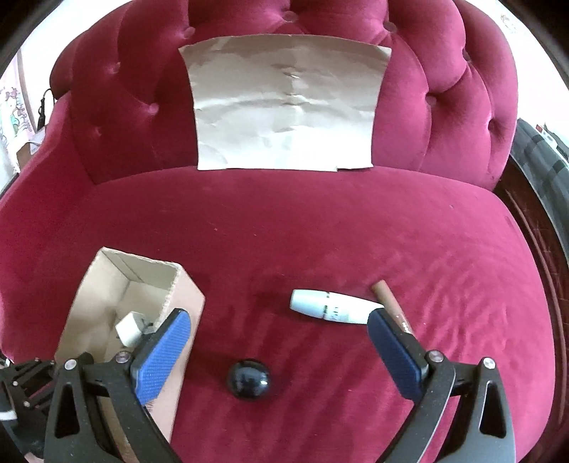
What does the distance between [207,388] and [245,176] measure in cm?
30.3

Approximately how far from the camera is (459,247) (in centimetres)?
23.5

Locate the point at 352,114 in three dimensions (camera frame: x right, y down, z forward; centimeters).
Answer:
(11.8, -21.9, 30.2)

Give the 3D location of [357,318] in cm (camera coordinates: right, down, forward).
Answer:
(7.0, 6.6, 18.6)

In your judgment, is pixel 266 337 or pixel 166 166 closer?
pixel 266 337

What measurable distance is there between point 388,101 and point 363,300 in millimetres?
322

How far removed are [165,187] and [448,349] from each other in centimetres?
48.5

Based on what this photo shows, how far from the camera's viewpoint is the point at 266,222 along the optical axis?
0.278 m

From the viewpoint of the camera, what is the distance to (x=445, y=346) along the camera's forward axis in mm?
170

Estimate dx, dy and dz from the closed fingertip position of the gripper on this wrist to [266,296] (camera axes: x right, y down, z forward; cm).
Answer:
(-1.6, 1.4, 9.2)

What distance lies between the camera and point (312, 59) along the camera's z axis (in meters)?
0.224

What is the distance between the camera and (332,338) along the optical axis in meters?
0.193

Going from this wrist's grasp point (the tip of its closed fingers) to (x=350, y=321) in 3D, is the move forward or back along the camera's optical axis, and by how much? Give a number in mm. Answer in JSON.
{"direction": "forward", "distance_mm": 58}

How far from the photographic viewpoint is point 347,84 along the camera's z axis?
0.845 ft

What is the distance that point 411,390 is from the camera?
6.0cm

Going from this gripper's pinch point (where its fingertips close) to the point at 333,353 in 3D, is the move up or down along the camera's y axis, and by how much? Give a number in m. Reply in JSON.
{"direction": "down", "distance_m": 0.063}

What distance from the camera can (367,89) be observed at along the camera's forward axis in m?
0.261

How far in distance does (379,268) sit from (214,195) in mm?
253

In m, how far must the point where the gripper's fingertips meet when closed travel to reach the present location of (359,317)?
0.095

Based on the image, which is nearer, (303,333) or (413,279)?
(303,333)

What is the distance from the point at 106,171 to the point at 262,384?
0.592 m

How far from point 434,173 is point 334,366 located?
0.409 metres

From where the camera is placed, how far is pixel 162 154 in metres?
0.381

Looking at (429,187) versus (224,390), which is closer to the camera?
(224,390)

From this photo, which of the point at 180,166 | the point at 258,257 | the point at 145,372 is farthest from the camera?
the point at 180,166

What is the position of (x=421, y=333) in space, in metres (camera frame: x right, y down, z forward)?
(0.148, 0.091, 0.184)

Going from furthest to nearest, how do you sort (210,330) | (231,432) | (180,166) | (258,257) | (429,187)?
(180,166), (429,187), (258,257), (210,330), (231,432)
